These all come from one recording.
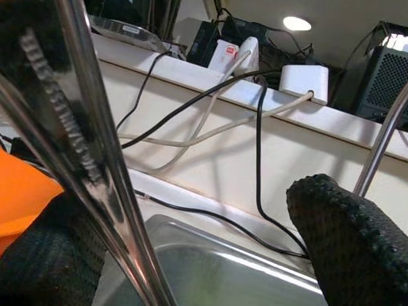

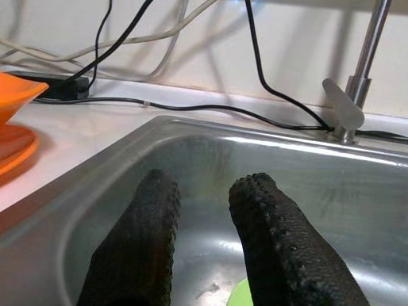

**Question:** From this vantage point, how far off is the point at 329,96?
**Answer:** about 16.2 inches

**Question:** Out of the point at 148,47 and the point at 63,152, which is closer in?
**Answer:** the point at 63,152

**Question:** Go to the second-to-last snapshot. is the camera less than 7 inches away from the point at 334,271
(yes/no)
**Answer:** yes

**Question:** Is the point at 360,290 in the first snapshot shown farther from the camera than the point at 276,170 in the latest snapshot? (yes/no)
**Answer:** no

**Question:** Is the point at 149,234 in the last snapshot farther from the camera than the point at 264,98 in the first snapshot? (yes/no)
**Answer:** no

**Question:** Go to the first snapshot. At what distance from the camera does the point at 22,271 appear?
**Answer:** about 2.2 inches

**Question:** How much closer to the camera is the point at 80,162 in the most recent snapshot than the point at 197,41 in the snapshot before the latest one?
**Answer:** 11.9 inches

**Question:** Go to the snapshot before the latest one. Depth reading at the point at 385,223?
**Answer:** about 2.7 inches

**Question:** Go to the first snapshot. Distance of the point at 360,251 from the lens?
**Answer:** about 2.7 inches

